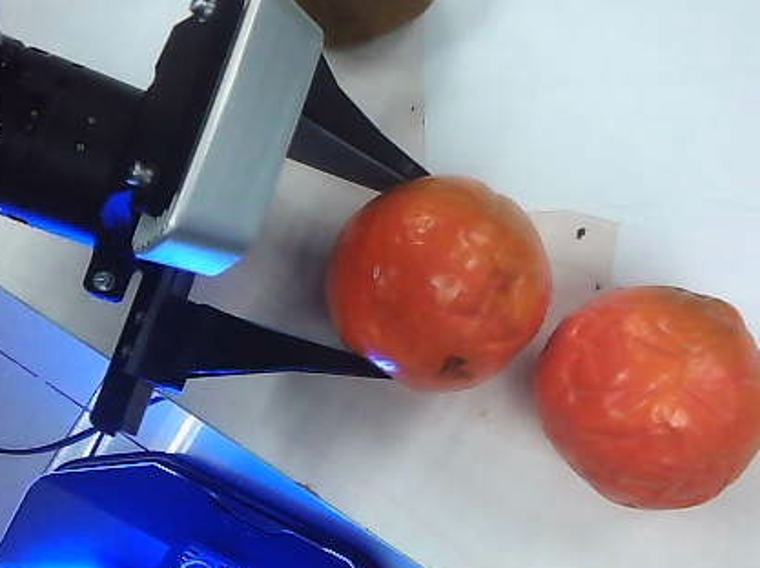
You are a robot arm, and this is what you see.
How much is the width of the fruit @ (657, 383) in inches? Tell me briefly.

I'd put it at 2.8 inches.

